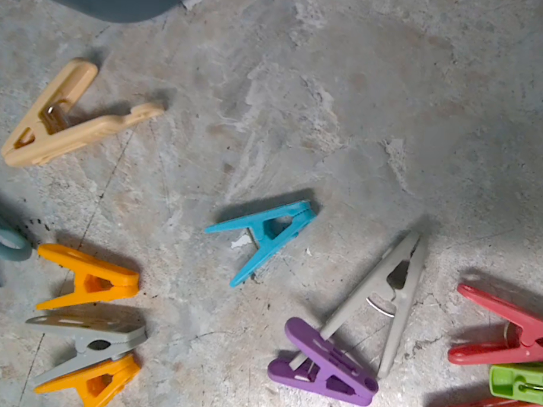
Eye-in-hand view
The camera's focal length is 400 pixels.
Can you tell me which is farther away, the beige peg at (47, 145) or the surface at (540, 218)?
the beige peg at (47, 145)
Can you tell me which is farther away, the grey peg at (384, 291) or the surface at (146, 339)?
the surface at (146, 339)
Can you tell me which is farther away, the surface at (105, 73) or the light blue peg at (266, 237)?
the surface at (105, 73)
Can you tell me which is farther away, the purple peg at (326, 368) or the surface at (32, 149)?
the surface at (32, 149)
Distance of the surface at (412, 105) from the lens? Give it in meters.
roughly 0.168 meters
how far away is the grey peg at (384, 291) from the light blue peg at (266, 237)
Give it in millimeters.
roughly 56 millimeters
